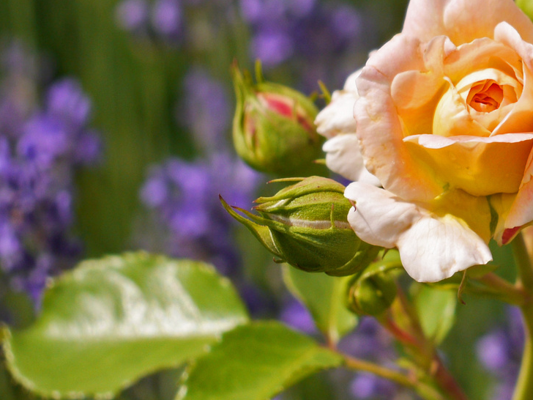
What's the spatial distance between the rose petal @ x=389, y=122 and the rose @ x=463, y=126 in millimeters? Just the number.
13

Across, is the serrated green leaf @ x=119, y=324 bigger than 45 millimetres? Reply YES or NO.
NO

How far back from the lens is the serrated green leaf @ x=119, y=324 in millimeters? Just the number.
336

How much length does the serrated green leaf @ x=119, y=324 have in millimeters? Just the number.
54

Along the viewing direction, how far away is the rose @ x=463, y=126 in millimeters? Just the number.
263

What's the camera depth reading for the rose petal @ x=389, y=122 in millimeters? Just the number.
264

